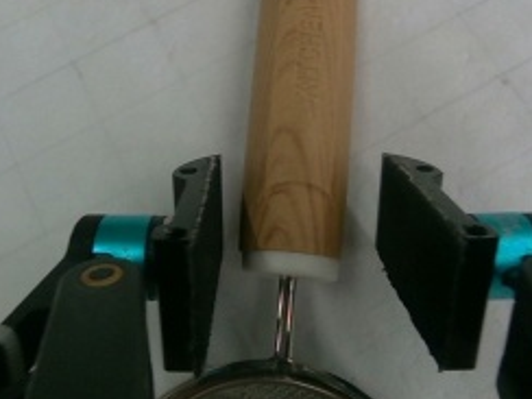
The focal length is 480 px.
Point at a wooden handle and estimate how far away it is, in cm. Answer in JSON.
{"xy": [295, 177], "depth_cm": 9.8}
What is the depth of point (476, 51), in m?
0.120
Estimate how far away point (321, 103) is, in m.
0.102
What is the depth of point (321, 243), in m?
0.095
